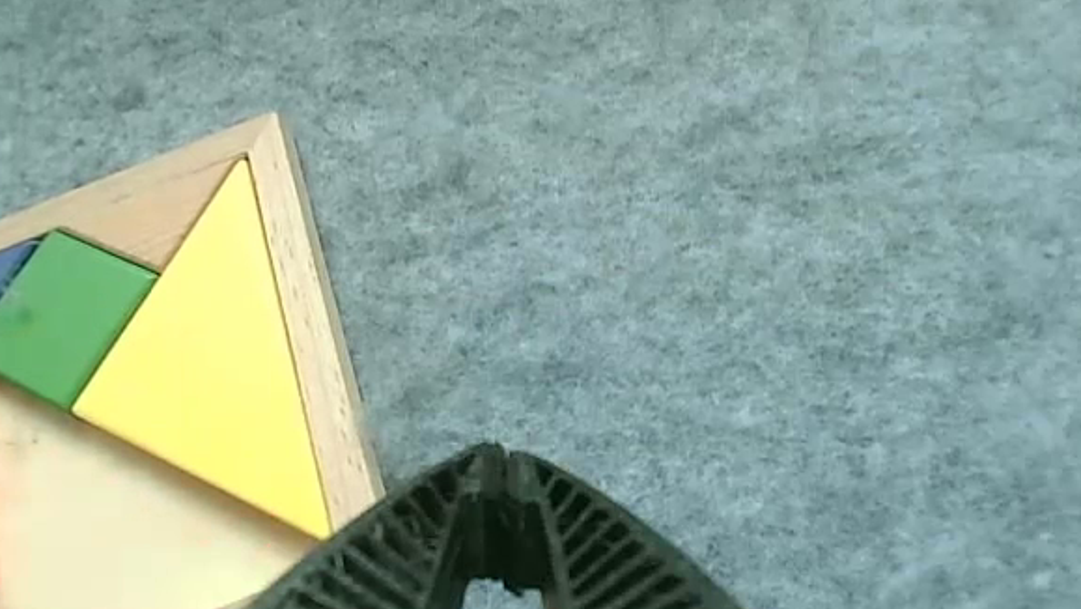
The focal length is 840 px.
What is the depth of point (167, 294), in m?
0.187
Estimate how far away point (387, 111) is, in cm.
21.1
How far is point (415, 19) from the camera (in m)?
0.223
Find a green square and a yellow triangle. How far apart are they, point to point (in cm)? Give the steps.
Green square: pixel (60, 318), depth: about 18.8 cm
Yellow triangle: pixel (206, 354), depth: about 17.9 cm
Offset in the image plane: about 3.7 cm
Depth offset = 18.8 - 17.9 = 0.9 cm
Total distance = sqrt(offset in the image plane^2 + depth offset^2) = sqrt(3.7^2 + 0.9^2) = 3.8 cm
